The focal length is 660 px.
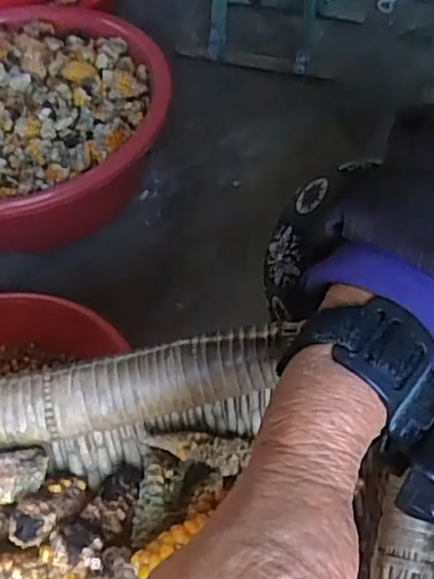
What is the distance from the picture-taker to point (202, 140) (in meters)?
1.102

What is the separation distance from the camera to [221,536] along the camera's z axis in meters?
0.210

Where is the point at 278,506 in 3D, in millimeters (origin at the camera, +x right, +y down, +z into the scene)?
(20, 72, 212)

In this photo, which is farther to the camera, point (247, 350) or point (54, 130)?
point (54, 130)

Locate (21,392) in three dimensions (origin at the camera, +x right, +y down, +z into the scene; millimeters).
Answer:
(-110, 59, 372)

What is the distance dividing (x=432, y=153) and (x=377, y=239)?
0.057m

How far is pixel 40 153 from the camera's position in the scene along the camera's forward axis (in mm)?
914

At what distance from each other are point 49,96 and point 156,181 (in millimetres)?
214

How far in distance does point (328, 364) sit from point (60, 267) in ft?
2.460

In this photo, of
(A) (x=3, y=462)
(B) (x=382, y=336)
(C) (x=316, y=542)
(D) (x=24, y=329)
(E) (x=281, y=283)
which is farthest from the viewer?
(D) (x=24, y=329)

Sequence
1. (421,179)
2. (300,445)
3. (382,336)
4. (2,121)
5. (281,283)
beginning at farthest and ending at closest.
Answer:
(2,121) → (281,283) → (421,179) → (382,336) → (300,445)

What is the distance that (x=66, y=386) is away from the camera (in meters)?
0.369

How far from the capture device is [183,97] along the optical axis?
3.774ft

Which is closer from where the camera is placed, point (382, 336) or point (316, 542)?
point (316, 542)

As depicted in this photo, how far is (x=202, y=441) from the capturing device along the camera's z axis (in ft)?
1.187

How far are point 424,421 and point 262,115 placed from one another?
3.058ft

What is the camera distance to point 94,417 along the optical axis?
37.1cm

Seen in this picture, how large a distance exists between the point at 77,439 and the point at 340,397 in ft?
0.651

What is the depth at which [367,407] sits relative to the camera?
0.240m

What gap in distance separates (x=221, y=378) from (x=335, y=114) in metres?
0.854

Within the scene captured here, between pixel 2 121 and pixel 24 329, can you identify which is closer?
pixel 24 329

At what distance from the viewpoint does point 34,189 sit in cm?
87.9

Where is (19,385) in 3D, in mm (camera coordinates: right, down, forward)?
(-113, 56, 376)
